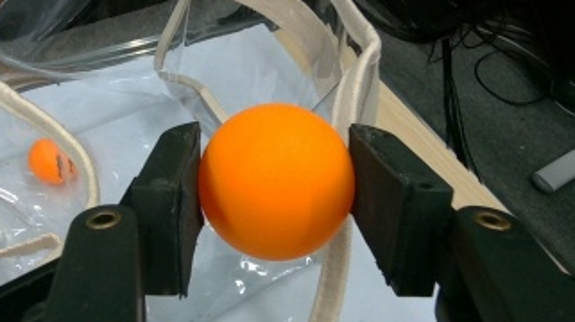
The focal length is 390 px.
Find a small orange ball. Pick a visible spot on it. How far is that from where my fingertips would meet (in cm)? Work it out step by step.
Where the fingertips would meet: pixel (273, 154), depth ≈ 11.2 cm
Small orange ball: pixel (52, 167), depth ≈ 30.9 cm
Ahead = object depth − fingertip depth = 30.9 − 11.2 = 19.7 cm
Right of the fingertips ≈ -16.0 cm
Down from the fingertips ≈ 2.2 cm
Total distance = √(ahead² + right² + down²) = √(19.7² + (-16.0)² + 2.2²) = 25.5 cm
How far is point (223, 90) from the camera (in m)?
0.409
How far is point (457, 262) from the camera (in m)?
0.065
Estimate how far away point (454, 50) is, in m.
1.500
